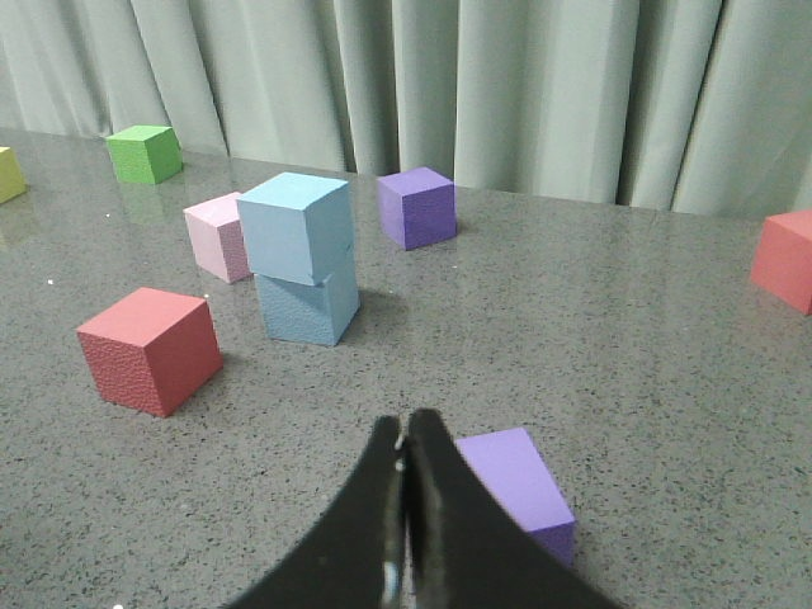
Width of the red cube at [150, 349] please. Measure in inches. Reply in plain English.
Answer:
About 3.6 inches.
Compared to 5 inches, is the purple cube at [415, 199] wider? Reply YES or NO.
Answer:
NO
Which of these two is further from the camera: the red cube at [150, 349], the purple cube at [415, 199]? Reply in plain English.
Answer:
The purple cube, by depth.
